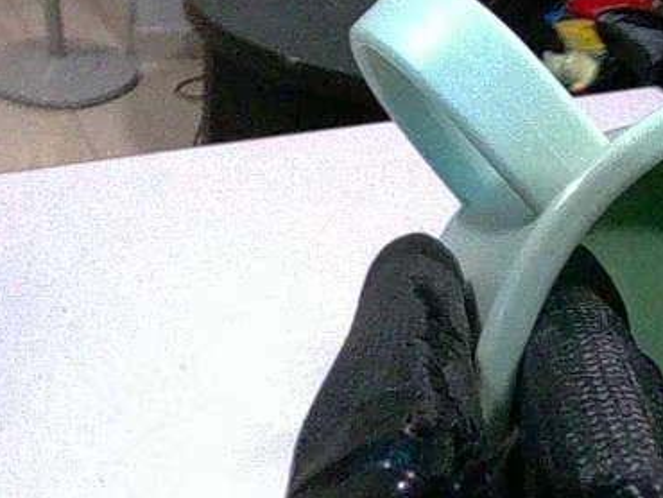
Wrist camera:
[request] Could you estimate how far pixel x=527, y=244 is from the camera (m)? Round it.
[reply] 0.07 meters
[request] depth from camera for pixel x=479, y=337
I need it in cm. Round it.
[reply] 7 centimeters
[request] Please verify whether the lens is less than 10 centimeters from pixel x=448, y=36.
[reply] yes
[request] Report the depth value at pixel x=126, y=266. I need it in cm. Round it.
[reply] 33 centimeters
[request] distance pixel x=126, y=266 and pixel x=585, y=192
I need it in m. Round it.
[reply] 0.28 meters
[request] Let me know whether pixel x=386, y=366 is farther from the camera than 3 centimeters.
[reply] yes
